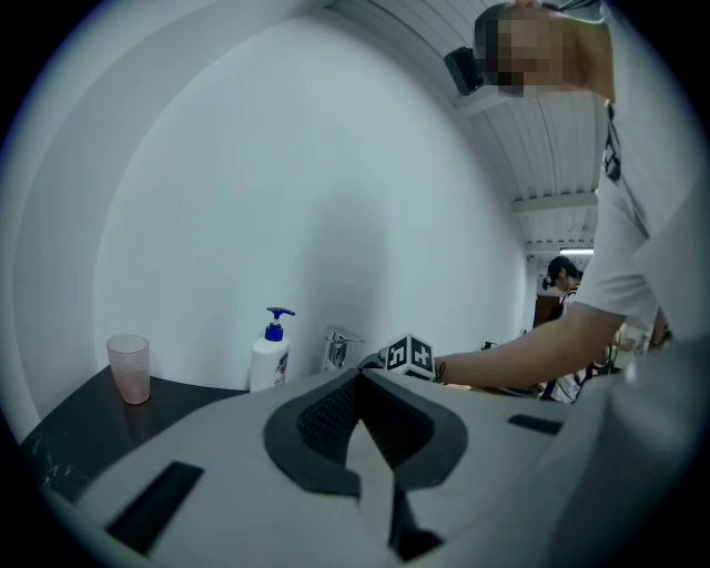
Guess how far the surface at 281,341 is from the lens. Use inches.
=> around 10.6 in
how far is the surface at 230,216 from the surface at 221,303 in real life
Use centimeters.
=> around 17.7 cm
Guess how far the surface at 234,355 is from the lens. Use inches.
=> around 11.6 in
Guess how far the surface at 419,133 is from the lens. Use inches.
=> around 24.5 in
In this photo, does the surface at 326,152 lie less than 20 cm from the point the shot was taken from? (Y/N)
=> N
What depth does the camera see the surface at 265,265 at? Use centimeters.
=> around 32.7 cm
